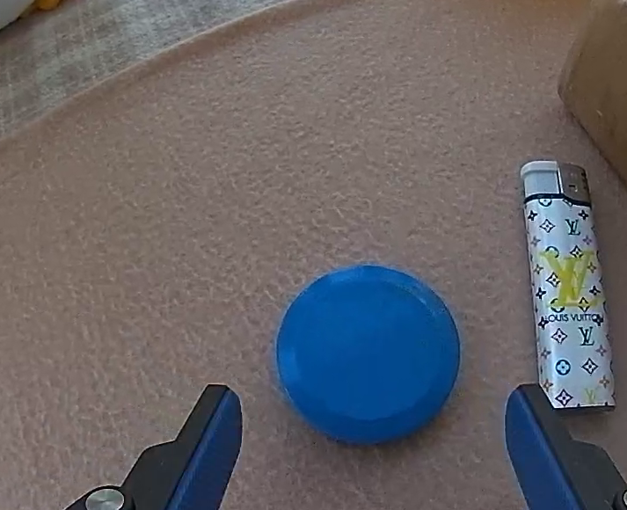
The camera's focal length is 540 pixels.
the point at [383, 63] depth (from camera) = 19.9 cm
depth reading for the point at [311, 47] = 20.7 cm
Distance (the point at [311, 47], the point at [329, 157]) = 5.6 cm
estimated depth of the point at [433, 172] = 17.6 cm
